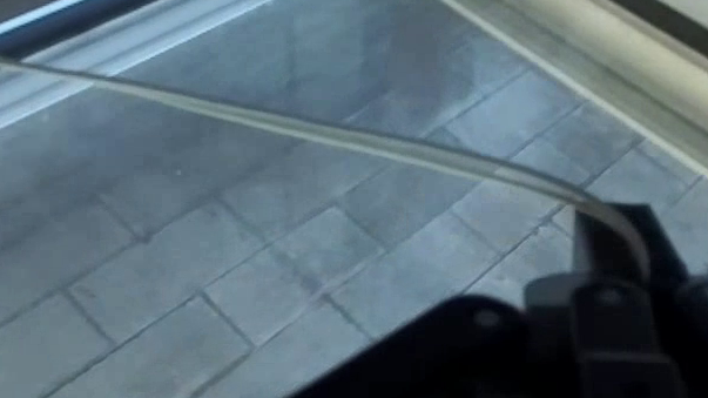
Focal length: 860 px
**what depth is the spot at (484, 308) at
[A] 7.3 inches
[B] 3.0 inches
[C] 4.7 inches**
C

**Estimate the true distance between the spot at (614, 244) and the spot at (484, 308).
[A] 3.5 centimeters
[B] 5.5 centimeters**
A

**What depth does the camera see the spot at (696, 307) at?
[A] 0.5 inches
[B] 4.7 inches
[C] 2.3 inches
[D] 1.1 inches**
B

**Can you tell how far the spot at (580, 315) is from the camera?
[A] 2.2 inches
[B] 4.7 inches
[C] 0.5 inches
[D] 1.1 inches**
B

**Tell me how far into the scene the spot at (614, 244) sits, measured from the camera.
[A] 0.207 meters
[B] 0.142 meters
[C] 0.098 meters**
B

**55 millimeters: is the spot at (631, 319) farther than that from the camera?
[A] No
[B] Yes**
B

